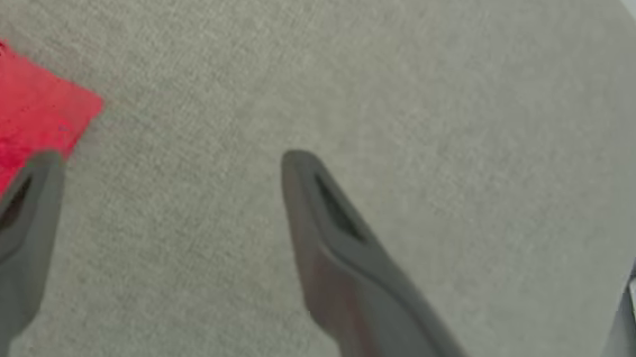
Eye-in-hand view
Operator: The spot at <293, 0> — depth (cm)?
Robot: 23.3 centimeters.
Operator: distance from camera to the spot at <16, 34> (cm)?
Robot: 17.2 centimeters.
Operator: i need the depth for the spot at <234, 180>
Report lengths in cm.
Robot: 21.9 centimeters.
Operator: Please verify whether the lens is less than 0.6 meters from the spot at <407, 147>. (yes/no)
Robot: Yes.
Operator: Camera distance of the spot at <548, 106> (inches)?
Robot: 12.5 inches.
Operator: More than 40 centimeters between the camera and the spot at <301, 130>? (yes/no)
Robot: No.
